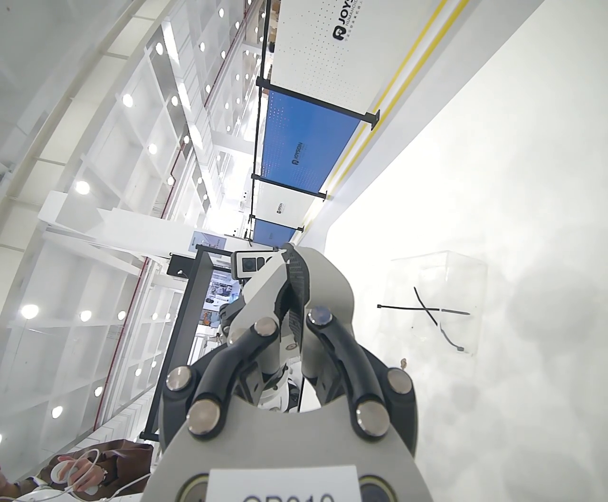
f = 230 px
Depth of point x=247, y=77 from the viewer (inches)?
129.1
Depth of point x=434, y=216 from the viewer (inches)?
11.9
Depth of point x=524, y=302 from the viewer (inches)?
6.7
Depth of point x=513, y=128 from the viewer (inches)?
8.4
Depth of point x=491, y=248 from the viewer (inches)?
8.3
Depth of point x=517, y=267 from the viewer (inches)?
7.2
